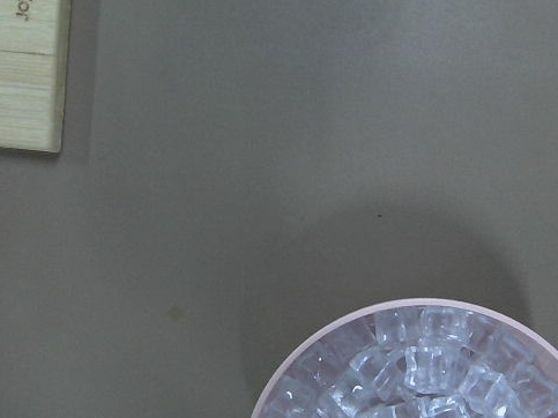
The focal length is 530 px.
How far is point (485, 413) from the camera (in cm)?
30.9
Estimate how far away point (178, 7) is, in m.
0.369
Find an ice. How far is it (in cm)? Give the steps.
Location: (485, 390)
Opposite edges: (476, 411), (498, 373)
Span in pixels = sqrt((498 - 476)**2 + (411 - 373)**2) = 44 px
Actual span ~ 2.6 cm
Distance = focal length * actual span / span in pixels = 530 * 2.6 / 44 = 31.3 cm
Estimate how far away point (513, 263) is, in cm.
37.1
